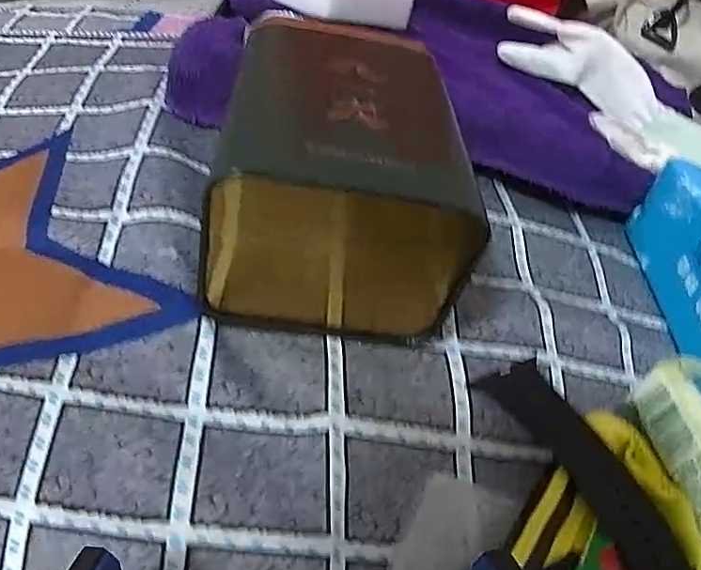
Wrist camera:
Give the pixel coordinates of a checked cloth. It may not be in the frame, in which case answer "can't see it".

<211, 487>

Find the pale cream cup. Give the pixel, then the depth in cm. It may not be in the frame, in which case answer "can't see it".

can't see it

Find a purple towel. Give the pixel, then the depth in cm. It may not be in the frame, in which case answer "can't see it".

<493, 74>, 37.5 cm

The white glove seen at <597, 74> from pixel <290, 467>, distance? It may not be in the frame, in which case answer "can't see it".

35.1 cm.

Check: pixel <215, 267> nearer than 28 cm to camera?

Yes.

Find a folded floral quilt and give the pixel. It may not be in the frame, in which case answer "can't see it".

can't see it

